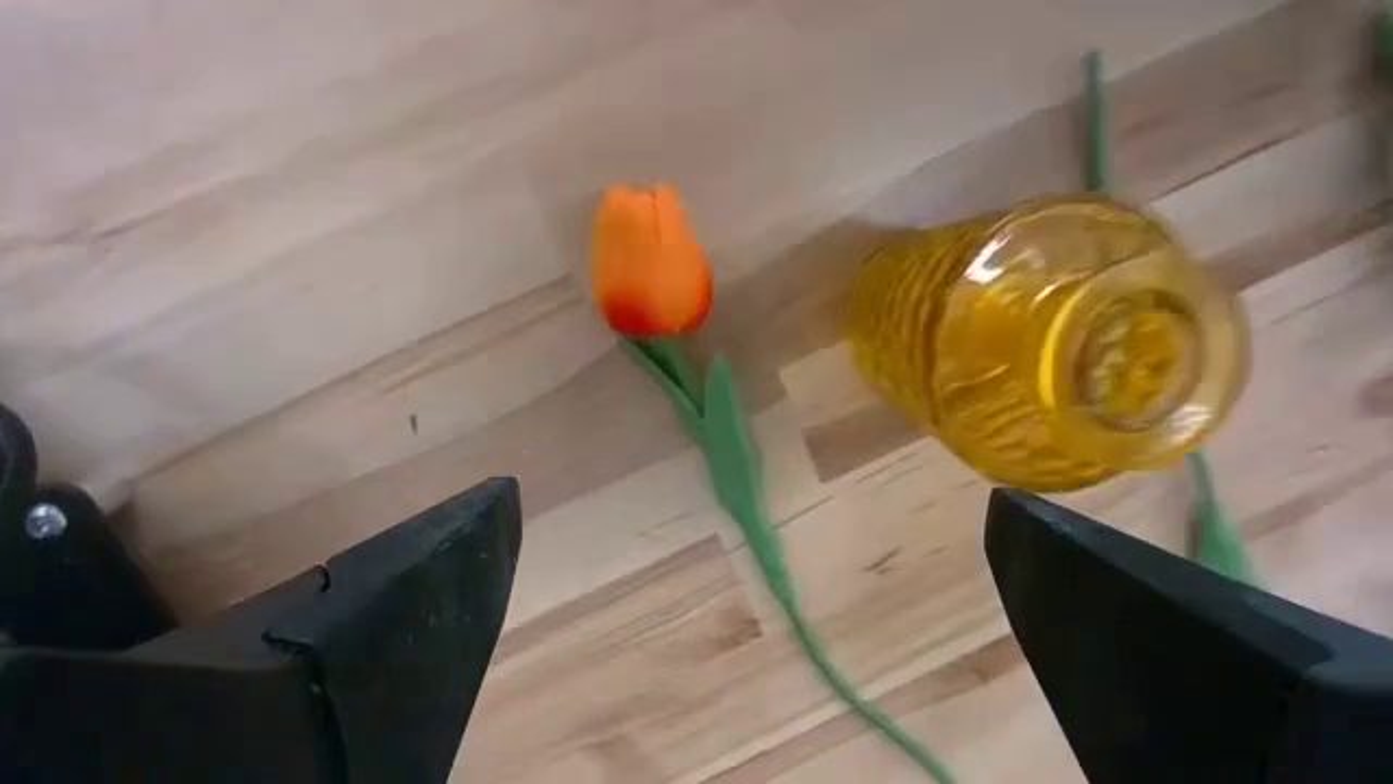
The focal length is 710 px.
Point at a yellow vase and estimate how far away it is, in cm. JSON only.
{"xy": [1052, 338], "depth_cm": 14.6}
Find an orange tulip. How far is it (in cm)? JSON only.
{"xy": [649, 260], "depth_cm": 18.9}
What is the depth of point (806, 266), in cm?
23.1
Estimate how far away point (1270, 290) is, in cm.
25.5
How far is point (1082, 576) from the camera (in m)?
0.09
